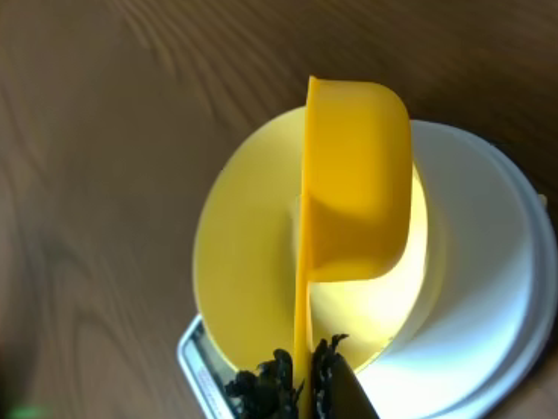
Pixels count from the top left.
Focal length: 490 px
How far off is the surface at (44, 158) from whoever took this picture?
About 556 millimetres.
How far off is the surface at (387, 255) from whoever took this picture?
About 137 millimetres.
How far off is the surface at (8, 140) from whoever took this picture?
About 632 millimetres.
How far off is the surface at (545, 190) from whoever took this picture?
About 226 millimetres.
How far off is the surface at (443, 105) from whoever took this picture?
About 270 millimetres.
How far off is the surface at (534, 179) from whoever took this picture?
About 230 millimetres.
